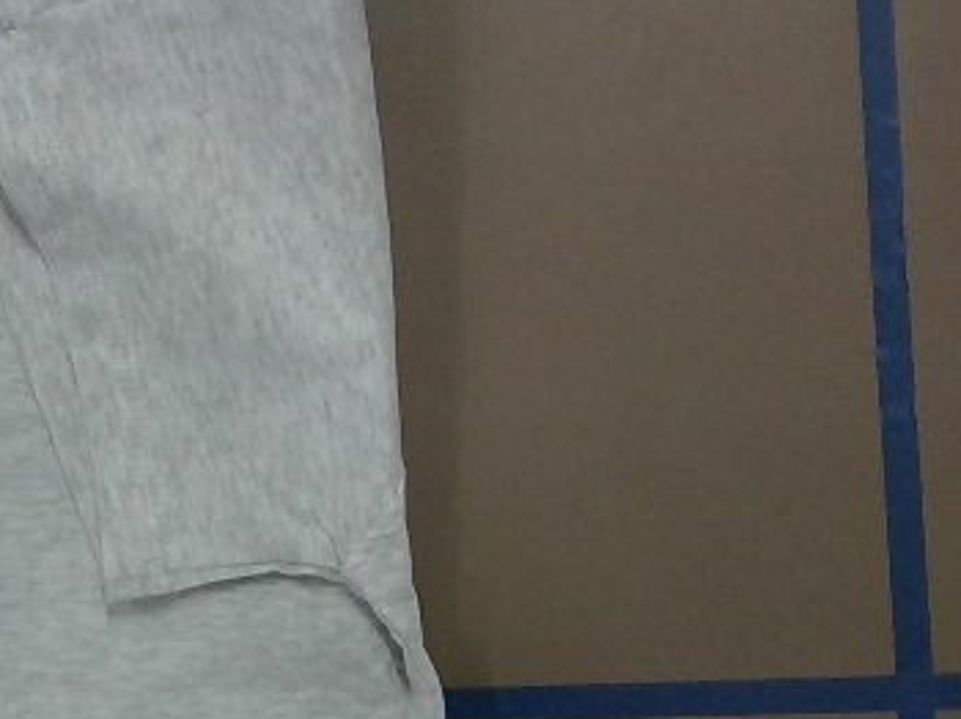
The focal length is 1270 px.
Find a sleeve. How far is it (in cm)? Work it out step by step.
Location: (163, 34)
Edge pixels: (2, 245), (382, 210)
Apparent size = sqrt((382 - 2)^2 + (245 - 210)^2) = 382 px
Physical size: about 11.5 cm
Distance = focal length * physical size / apparent size = 1270 * 11.5 / 382 = 38.2 cm
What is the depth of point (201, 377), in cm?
36.8
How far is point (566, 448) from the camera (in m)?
0.364
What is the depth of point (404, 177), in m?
0.373
